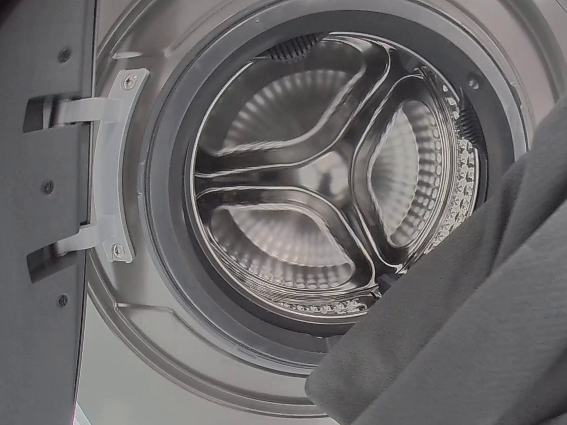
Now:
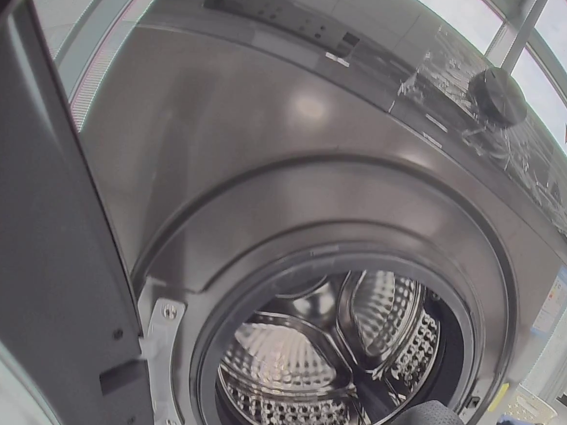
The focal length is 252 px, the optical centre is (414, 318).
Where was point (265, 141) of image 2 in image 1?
out of view
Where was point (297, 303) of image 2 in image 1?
[303, 174]
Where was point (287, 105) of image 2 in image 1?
out of view
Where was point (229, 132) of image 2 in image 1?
out of view
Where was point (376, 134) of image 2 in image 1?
out of view
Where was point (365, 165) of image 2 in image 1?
out of view
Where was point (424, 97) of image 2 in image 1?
out of view
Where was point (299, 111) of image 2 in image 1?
out of view
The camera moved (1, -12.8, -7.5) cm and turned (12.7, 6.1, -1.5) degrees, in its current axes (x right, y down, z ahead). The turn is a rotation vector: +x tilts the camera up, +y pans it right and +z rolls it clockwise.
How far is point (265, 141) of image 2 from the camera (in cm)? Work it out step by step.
In image 1: out of view, so can't triangulate
Estimated depth ≈ 13.0 cm
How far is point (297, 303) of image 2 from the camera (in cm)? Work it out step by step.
In image 1: (303, 174)
Lens distortion: too large to triangulate
Estimated depth ≈ 46.2 cm
